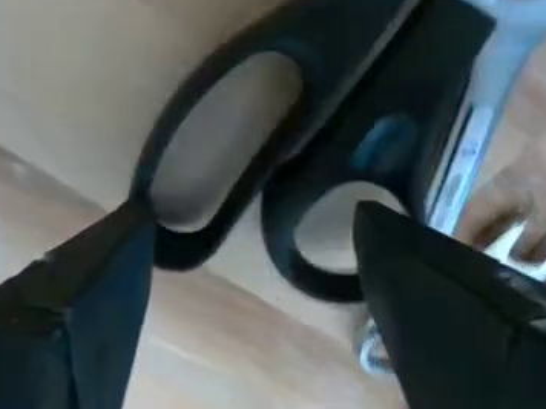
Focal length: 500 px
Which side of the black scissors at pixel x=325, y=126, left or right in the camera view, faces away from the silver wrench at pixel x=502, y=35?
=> left
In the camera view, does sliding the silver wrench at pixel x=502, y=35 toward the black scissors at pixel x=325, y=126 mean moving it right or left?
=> left
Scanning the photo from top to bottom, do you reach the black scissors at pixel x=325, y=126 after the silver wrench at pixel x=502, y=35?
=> yes
